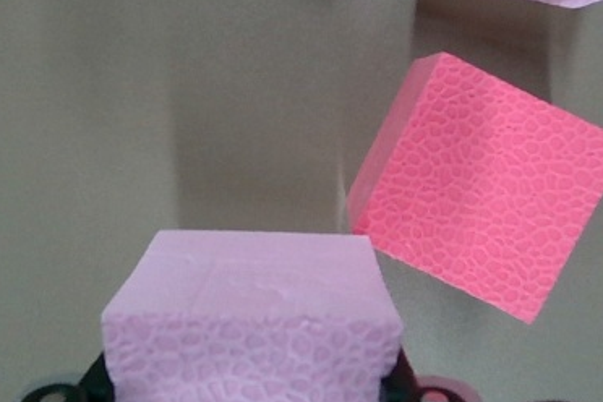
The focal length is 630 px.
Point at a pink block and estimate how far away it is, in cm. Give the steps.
Pixel: (478, 187)
Edge pixels: (435, 275), (526, 92)
Apparent size = √((526 − 435)² + (275 − 92)²) = 204 px
Real size ≈ 5.9 cm
Depth = focal length × real size / apparent size = 630 × 5.9 / 204 = 18.2 cm
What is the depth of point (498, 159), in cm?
17.9
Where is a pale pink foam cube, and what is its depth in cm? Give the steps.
Pixel: (252, 344)
Edge pixels: (109, 370), (389, 370)
Apparent size = 389 − 109 = 280 px
Real size ≈ 5.7 cm
Depth = focal length × real size / apparent size = 630 × 5.7 / 280 = 12.8 cm
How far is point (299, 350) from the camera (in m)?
0.126
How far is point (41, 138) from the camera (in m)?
0.248
